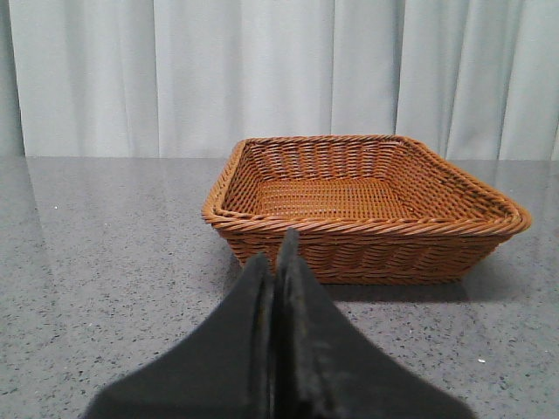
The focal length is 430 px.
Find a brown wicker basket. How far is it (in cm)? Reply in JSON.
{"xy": [368, 231], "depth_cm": 29.2}
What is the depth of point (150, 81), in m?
0.760
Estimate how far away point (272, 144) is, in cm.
60.7
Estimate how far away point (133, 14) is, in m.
0.725
